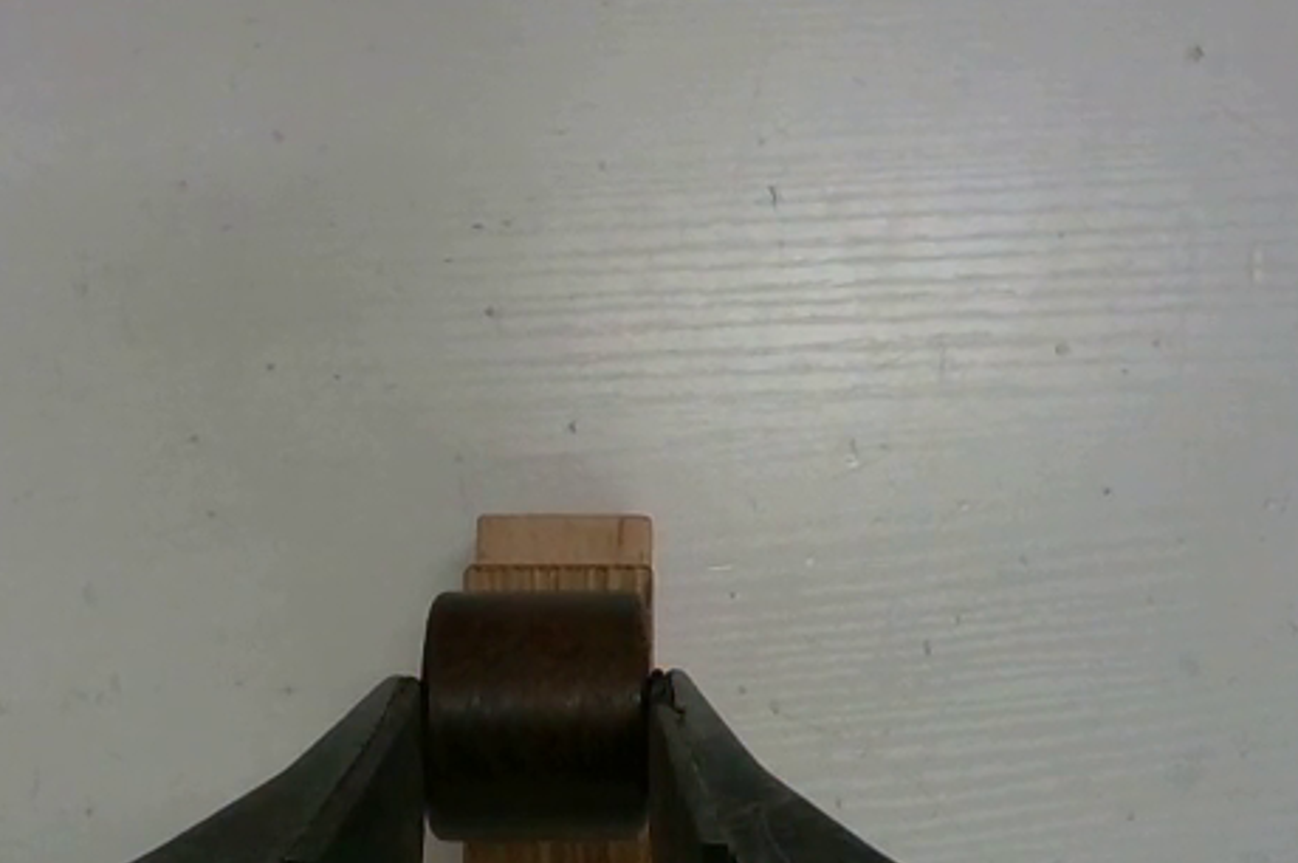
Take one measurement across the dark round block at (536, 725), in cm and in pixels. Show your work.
Real size ≈ 3.3 cm
Endpoints: (536, 593), (536, 836)
Size in the image = 836 − 593 = 243 px
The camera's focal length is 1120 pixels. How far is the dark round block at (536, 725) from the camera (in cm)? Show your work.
Distance = focal length × real size / size in the image = 1120 × 3.3 / 243 = 15.2 cm
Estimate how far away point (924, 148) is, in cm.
21.8
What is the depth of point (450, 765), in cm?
14.7
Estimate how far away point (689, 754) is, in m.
0.112
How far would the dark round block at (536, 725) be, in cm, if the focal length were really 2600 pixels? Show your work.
Distance = focal length × real size / size in the image = 2600 × 3.3 / 243 = 35.3 cm
